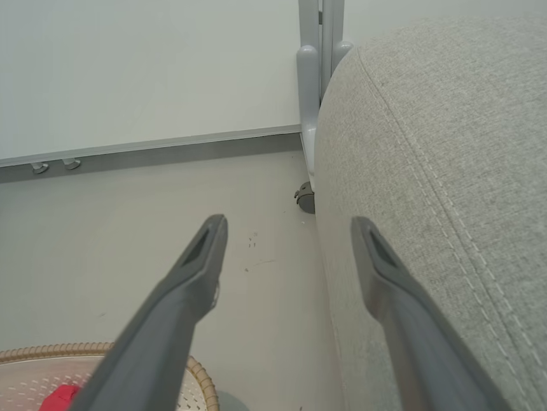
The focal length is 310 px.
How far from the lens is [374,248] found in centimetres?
8.9

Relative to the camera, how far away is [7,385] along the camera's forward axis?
0.328 meters

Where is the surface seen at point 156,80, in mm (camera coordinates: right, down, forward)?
(-232, -249, 635)

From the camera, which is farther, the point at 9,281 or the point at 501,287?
the point at 9,281

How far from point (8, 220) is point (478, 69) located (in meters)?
0.921

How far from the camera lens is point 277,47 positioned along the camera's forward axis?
0.600 metres

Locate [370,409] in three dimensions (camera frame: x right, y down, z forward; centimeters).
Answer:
(5.7, 11.9, 17.3)

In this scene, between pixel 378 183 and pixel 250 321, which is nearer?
pixel 378 183

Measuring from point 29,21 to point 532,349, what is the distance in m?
0.789

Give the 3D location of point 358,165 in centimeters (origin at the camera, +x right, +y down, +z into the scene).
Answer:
(6.4, -3.0, 23.4)

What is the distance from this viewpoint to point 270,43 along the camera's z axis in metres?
0.595

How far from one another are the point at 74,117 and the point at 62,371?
21.52 inches

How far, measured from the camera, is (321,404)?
391 millimetres

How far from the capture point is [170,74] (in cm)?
62.9

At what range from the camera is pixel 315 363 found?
429 millimetres

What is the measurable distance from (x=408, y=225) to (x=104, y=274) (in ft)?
1.907

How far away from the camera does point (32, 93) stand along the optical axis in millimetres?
644

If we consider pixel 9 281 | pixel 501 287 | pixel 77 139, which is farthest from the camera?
pixel 77 139

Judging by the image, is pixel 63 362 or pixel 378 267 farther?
pixel 63 362

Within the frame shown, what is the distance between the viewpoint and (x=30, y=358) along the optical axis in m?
0.316

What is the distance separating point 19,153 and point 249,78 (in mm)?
579

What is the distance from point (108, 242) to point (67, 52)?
369 mm

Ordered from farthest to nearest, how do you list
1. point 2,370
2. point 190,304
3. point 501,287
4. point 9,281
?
1. point 9,281
2. point 2,370
3. point 501,287
4. point 190,304
